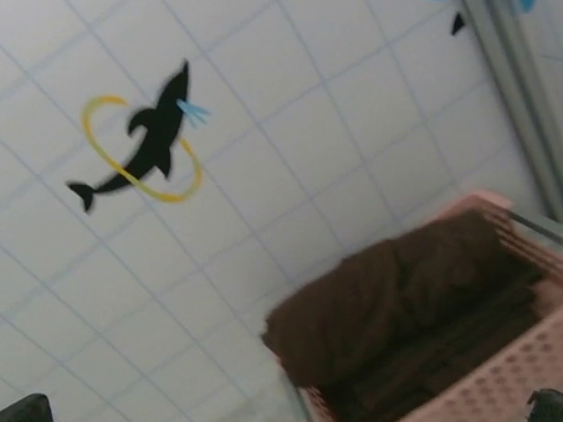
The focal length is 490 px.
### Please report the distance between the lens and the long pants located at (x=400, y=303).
approx. 482 mm

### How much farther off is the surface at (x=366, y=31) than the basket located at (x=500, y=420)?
approx. 69 mm

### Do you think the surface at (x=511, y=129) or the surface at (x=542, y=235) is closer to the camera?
the surface at (x=542, y=235)

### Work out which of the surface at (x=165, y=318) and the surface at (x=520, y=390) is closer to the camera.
the surface at (x=520, y=390)

